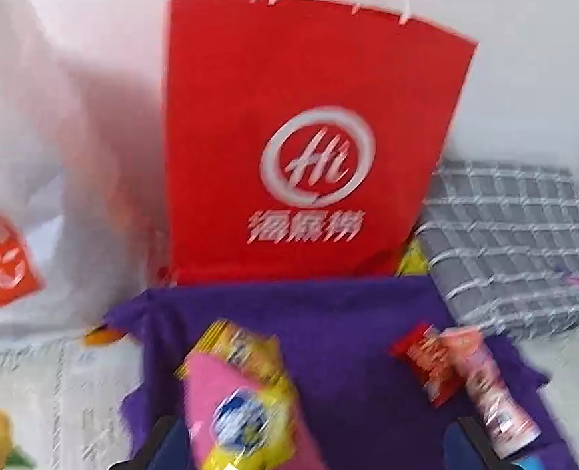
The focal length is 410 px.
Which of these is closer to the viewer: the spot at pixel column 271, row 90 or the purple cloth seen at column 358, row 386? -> The spot at pixel column 271, row 90
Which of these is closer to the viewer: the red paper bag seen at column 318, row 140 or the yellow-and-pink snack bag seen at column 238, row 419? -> The yellow-and-pink snack bag
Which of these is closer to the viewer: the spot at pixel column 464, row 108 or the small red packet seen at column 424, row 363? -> The small red packet seen at column 424, row 363
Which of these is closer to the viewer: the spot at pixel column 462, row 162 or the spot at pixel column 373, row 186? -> The spot at pixel column 373, row 186
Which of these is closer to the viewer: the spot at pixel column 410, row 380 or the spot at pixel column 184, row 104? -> The spot at pixel column 184, row 104
